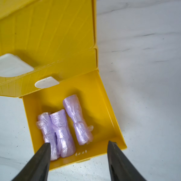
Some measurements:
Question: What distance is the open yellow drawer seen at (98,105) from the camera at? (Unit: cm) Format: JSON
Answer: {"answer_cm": 26.3}

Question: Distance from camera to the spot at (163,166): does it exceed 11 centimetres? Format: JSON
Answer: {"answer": true}

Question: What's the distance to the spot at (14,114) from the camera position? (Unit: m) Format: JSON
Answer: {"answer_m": 0.283}

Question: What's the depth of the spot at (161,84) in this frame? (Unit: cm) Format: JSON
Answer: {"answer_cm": 26.1}

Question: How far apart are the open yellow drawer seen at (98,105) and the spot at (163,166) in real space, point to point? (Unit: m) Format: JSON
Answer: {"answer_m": 0.175}

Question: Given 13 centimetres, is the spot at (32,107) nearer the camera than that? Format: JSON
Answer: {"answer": false}

